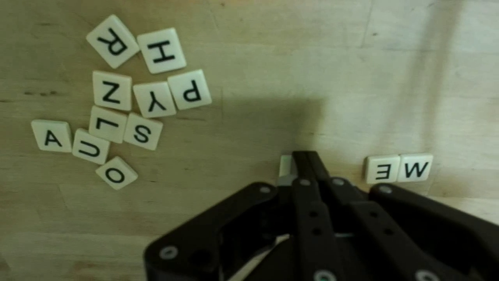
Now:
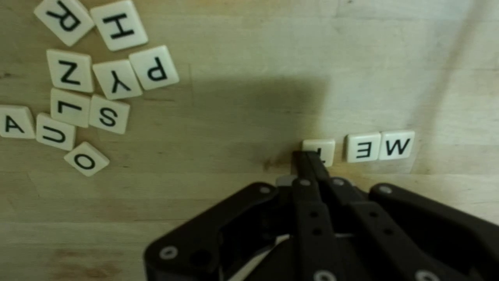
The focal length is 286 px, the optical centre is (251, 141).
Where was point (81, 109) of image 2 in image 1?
[117, 126]
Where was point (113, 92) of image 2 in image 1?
[149, 111]
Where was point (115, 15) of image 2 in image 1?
[159, 41]
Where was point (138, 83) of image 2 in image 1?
[173, 103]
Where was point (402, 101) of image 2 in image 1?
[422, 126]
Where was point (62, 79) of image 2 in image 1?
[104, 98]
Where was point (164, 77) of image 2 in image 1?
[198, 98]
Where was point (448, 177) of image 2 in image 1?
[465, 201]
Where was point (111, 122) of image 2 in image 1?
[144, 139]
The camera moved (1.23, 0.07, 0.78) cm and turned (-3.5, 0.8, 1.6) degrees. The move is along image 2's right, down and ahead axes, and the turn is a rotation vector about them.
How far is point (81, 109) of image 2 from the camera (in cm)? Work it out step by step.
Match in image 1: (117, 126)
Lens distortion: small
Without the rotation = (117, 126) rotated by (3.5, -0.8, -1.6) degrees = (111, 112)
Shift in x = 111 − 81 = 30 px
Pixels from centre = 111 − 251 = -140 px
Depth = (focal length × move right − pixels from centre × move ahead) / shift = (286 × 1.23 − (-140) × 0.78) / 30 = (351.78 − (-109.2)) / 30 = 460.98 / 30 = 15.4 cm
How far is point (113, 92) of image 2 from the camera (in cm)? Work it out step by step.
Match in image 1: (149, 111)
Lens distortion: small
Without the rotation = (149, 111) rotated by (3.5, -0.8, -1.6) degrees = (143, 96)
Shift in x = 143 − 113 = 30 px
Pixels from centre = 143 − 251 = -108 px
Depth = (focal length × move right − pixels from centre × move ahead) / shift = (286 × 1.23 − (-108) × 0.78) / 30 = (351.78 − (-84.24)) / 30 = 436.02 / 30 = 14.5 cm
